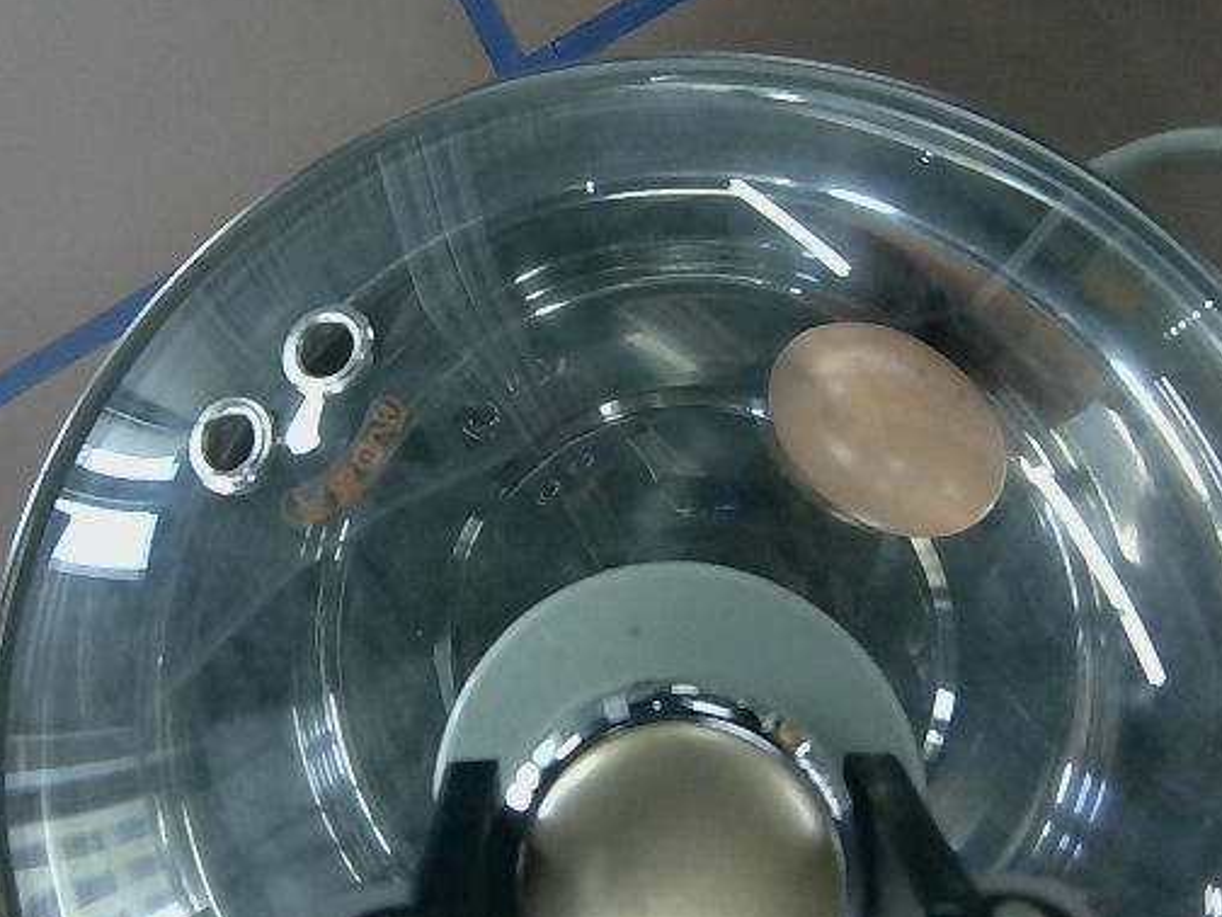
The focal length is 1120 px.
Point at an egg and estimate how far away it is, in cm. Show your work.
Pixel: (888, 433)
Edges: (781, 352), (988, 508)
Size in the image = √((988 − 781)² + (508 − 352)²) = 259 px
Physical size ≈ 5.7 cm
Depth = focal length × physical size / size in the image = 1120 × 5.7 / 259 = 24.6 cm
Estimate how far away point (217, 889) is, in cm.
22.4
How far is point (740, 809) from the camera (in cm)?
13.7
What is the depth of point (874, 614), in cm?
27.9
